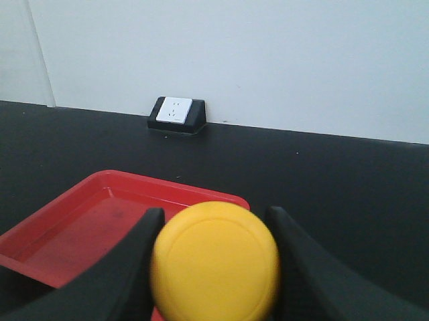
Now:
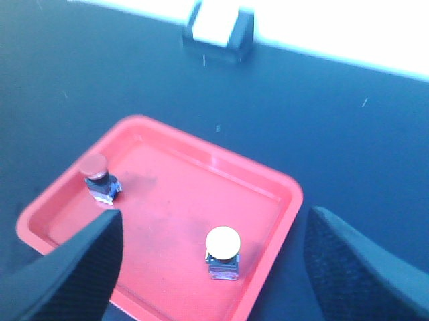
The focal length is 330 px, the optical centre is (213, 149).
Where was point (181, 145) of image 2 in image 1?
[145, 185]
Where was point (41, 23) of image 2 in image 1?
[24, 121]
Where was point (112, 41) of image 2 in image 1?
[87, 129]
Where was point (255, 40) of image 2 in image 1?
[207, 120]
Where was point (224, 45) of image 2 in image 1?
[182, 123]
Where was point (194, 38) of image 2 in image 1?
[157, 120]
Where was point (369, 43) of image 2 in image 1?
[294, 114]
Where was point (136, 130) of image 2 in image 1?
[105, 179]
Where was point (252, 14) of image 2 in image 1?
[203, 101]
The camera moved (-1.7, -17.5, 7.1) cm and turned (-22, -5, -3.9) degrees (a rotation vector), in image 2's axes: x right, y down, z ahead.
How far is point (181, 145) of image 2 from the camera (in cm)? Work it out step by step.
Match in image 1: (145, 185)
Lens distortion: small
With the camera's turn undone = (145, 185) rotated by (22, 5, 3.9) degrees = (175, 52)
Shift in y = 52 − 145 = -93 px
Pixels from centre = 52 − 149 = -97 px
Depth = (focal length × move down − pixels from centre × move ahead) ÷ shift = (330 × (-17.5) − (-97) × 7.1) ÷ (-93) = (-5775 − (-688.7)) ÷ (-93) = -5086.3 ÷ (-93) = 54.7 cm
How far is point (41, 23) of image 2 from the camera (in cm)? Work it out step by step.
Match in image 1: (24, 121)
Lens distortion: small
With the camera's turn undone = (24, 121) rotated by (22, 5, 3.9) degrees = (48, -27)
Shift in y = -27 − 23 = -50 px
Pixels from centre = -27 − 149 = -176 px
Depth = (focal length × move down − pixels from centre × move ahead) ÷ shift = (330 × (-17.5) − (-176) × 7.1) ÷ (-50) = (-5775 − (-1249.6)) ÷ (-50) = -4525.4 ÷ (-50) = 90.5 cm
